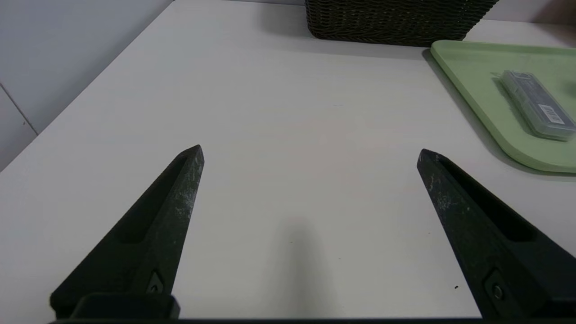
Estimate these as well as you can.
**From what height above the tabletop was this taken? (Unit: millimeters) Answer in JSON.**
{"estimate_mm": 174}

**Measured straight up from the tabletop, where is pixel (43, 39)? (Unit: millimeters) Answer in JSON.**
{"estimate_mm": 53}

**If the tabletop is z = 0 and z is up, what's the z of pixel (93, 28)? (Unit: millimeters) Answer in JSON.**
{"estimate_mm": 36}

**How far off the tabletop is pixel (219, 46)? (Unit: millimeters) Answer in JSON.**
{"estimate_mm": 0}

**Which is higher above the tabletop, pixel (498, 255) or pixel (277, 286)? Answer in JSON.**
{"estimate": "pixel (498, 255)"}

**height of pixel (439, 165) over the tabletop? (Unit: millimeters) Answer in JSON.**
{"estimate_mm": 101}

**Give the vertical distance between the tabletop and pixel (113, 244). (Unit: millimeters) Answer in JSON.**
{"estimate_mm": 105}

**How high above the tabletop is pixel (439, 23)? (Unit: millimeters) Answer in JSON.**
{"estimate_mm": 39}

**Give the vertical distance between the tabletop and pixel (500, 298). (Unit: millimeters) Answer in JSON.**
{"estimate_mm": 99}

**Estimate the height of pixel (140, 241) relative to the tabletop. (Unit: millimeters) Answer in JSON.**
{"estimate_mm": 104}

